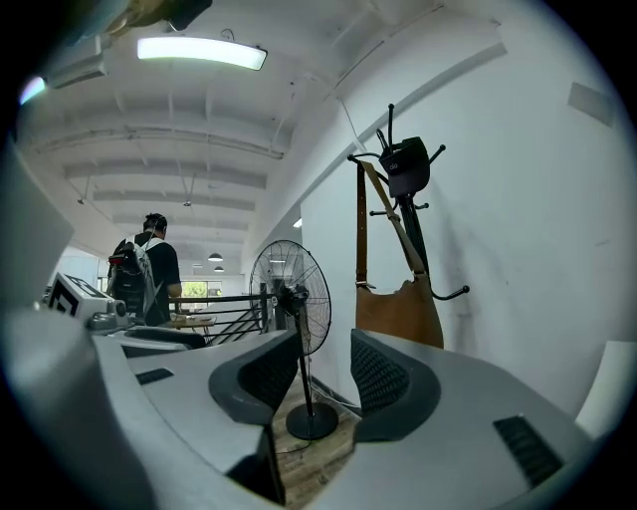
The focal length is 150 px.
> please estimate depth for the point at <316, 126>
155.8 centimetres
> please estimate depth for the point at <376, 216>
91.8 centimetres
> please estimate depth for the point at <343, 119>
113.6 centimetres
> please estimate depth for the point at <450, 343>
49.4 centimetres
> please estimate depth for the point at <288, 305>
98.9 centimetres
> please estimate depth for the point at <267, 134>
203.4 centimetres
